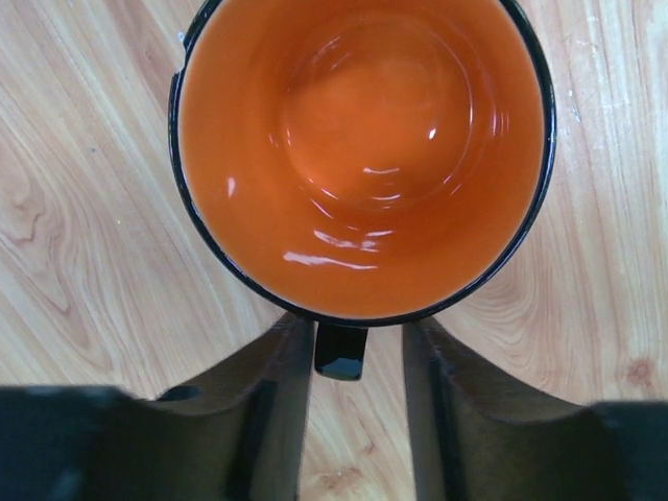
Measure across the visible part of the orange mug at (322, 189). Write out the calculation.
Real size ~ 8.3 cm
Opposite edges: (180, 189), (546, 189)
Size in the image = 546 - 180 = 366 px
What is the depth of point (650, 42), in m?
0.160
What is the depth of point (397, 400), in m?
0.232
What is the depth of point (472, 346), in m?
0.216
